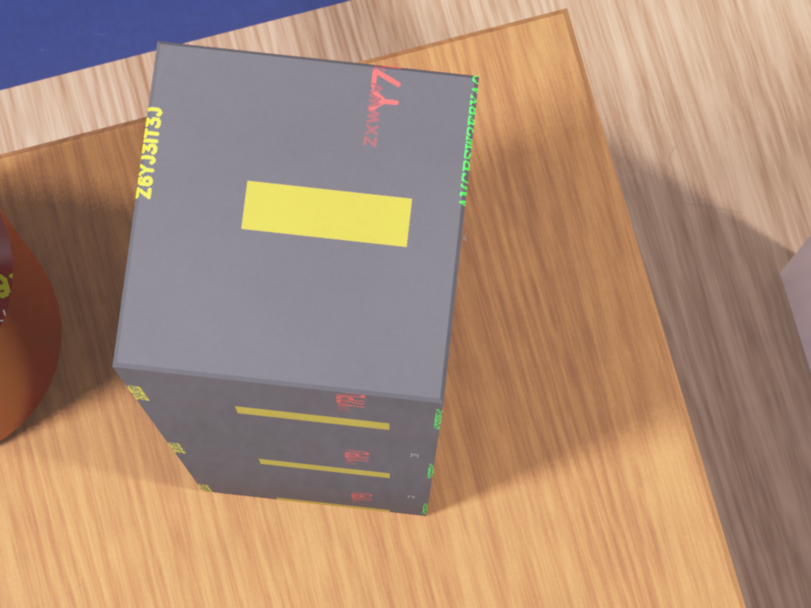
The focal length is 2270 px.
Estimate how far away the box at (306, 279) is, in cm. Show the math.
True size ≈ 6.4 cm
Opposite edges: (127, 260), (455, 296)
Apparent size = √((455 - 127)² + (296 - 260)²) = 330 px
Depth = focal length × true size / apparent size = 2270 × 6.4 / 330 = 44.0 cm
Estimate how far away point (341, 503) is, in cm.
64.3
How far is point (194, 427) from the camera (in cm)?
51.5
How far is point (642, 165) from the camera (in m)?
1.359
